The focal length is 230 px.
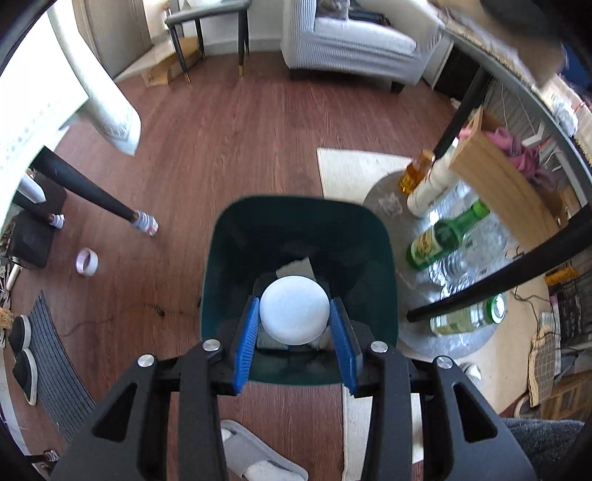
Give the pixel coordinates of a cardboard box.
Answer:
(492, 173)

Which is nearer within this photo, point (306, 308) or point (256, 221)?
point (306, 308)

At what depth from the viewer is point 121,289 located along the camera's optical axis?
0.485 meters

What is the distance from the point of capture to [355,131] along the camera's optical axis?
0.760m

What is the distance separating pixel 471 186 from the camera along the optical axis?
0.758ft

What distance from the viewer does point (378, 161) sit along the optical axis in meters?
0.700

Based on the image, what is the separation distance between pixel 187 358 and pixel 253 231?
290 millimetres

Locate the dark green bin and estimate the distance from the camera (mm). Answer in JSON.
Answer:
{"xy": [229, 259], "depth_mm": 323}

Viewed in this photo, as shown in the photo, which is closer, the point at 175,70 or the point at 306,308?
the point at 306,308

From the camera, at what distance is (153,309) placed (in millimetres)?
475

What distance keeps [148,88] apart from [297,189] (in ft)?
3.950

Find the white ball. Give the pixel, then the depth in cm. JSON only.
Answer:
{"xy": [295, 310], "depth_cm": 11.5}

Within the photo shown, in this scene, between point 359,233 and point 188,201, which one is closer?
point 359,233

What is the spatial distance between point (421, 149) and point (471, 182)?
2.214 ft

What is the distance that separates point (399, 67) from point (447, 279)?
97.2 cm

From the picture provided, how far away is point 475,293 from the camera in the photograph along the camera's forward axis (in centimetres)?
21.1

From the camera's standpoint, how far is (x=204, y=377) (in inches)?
2.36

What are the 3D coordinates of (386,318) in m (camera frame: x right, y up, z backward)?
(0.114, -0.090, -0.255)

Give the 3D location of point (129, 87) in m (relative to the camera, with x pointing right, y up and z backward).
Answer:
(-1.116, 1.066, -0.945)

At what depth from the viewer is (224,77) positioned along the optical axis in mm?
912
